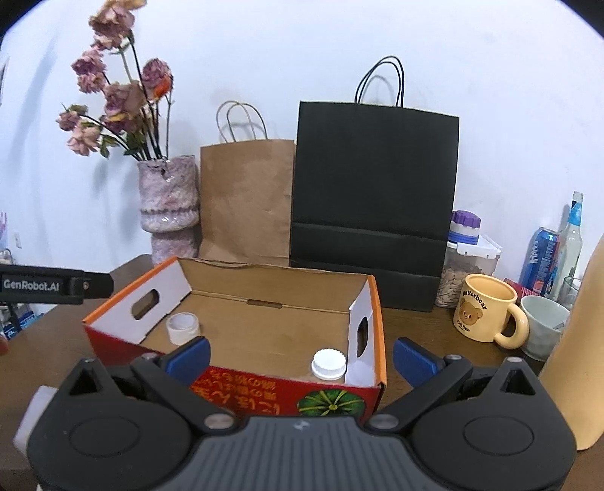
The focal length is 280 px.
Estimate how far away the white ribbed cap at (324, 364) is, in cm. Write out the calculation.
Real size ≈ 4.2 cm
Edges: (310, 364), (346, 364)
Size in the image = 346 − 310 = 36 px
Distance from the camera = focal length × real size ÷ size in the image = 280 × 4.2 ÷ 36 = 32.7 cm
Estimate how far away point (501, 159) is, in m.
0.424
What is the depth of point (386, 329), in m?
0.406
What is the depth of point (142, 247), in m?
0.694
